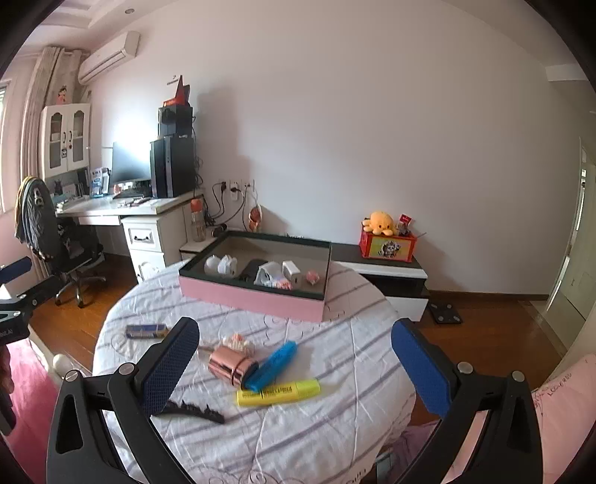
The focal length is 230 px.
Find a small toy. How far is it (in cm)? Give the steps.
Position in the image: (379, 224)
Edge pixels: (378, 211), (378, 235)
Span in pixels = 235 - 211 = 24 px
Actual span ~ 14.0 cm
Distance = focal length * actual span / span in pixels = 230 * 14.0 / 24 = 134.2 cm
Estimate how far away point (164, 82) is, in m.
1.193
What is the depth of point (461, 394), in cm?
4.8
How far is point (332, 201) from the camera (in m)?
1.449
